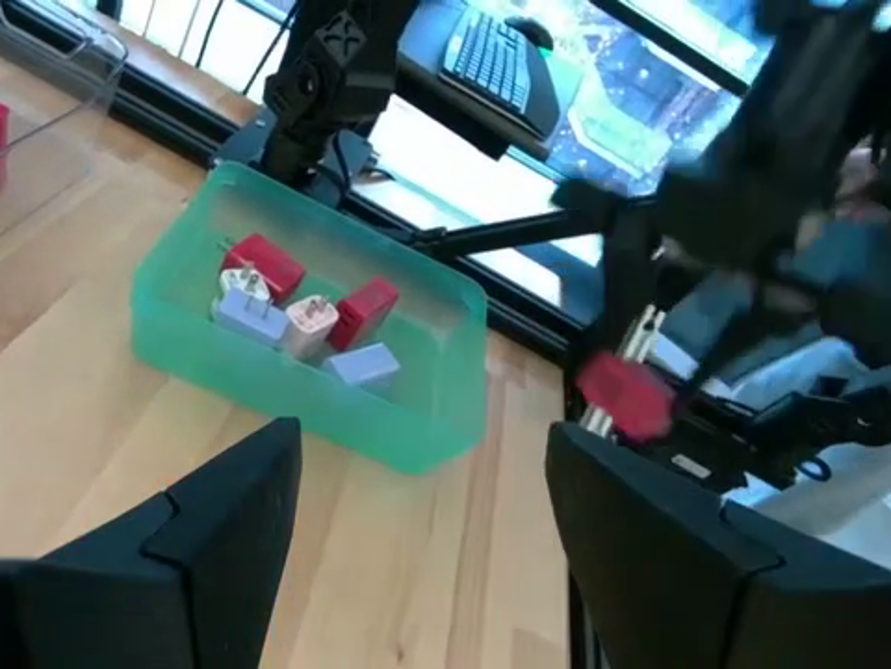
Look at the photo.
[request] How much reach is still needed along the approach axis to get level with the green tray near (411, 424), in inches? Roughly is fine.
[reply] 11 inches
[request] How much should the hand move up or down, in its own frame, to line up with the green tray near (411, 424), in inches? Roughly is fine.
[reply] down: 5 inches
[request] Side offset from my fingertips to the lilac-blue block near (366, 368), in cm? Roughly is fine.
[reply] left: 1 centimetre
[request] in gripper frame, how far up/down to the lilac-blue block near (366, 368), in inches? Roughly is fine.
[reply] down: 4 inches
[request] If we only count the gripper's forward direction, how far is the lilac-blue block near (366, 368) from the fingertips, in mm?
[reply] 309 millimetres
